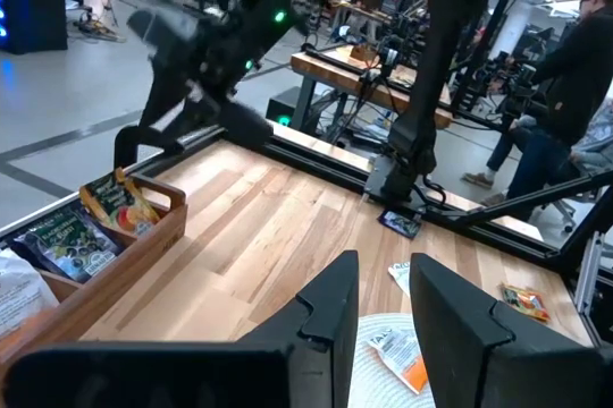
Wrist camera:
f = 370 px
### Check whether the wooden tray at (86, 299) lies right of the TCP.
no

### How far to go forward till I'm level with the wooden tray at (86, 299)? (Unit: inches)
6.7 inches

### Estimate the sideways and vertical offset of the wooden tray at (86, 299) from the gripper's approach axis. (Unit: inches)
left: 9.7 inches / down: 5.0 inches

